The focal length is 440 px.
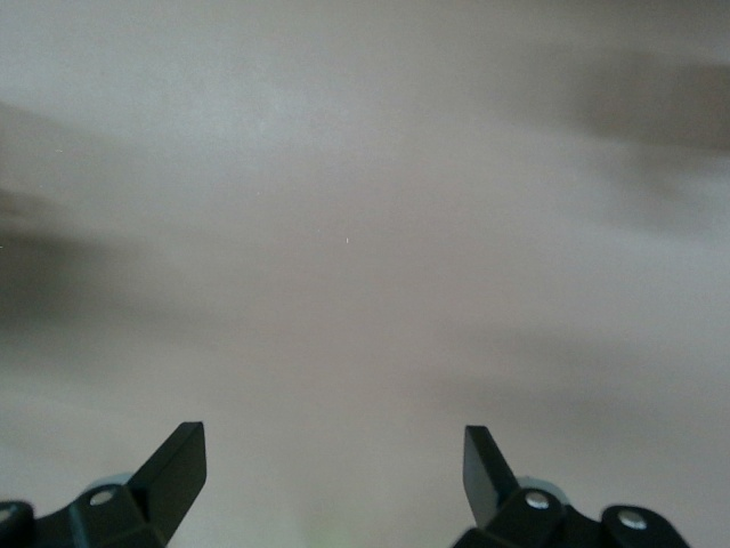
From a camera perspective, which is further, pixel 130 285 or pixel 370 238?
pixel 130 285

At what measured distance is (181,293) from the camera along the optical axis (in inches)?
24.01

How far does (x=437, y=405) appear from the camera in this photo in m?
0.604

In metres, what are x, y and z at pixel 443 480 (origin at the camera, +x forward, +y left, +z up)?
(0.621, -0.106, -0.289)

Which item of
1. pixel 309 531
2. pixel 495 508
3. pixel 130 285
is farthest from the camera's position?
pixel 309 531

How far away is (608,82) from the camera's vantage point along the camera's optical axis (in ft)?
1.689

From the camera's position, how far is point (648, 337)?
1.841ft

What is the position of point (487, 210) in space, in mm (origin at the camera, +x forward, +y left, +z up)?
(553, -150, 82)

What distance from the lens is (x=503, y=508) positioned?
0.104 meters

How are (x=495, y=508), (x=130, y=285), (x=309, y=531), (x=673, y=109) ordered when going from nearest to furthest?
(x=495, y=508)
(x=673, y=109)
(x=130, y=285)
(x=309, y=531)

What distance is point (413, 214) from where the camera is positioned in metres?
0.562

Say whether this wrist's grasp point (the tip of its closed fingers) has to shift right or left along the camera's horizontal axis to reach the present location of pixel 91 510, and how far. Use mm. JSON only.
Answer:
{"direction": "left", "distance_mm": 57}

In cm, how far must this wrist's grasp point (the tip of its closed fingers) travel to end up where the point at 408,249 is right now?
42.2

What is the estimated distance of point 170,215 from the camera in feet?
1.944

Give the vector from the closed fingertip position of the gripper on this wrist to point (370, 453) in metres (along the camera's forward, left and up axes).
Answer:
(0.461, -0.014, -0.193)

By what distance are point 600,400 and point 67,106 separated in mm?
807

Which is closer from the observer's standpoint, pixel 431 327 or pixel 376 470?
pixel 431 327

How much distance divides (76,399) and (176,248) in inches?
11.30

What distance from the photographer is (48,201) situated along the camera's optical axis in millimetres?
605

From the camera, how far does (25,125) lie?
0.589 meters

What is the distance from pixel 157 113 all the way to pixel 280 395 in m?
0.412

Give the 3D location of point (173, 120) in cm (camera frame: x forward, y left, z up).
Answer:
(57.0, 25.2, 20.2)

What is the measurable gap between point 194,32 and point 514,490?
621mm

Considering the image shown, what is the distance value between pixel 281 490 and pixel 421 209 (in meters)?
0.455

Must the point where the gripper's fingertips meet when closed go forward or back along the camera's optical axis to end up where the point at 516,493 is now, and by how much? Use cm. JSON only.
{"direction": "back", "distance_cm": 5.4}

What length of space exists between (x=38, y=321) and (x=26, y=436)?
0.190 metres

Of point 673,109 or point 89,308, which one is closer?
point 673,109
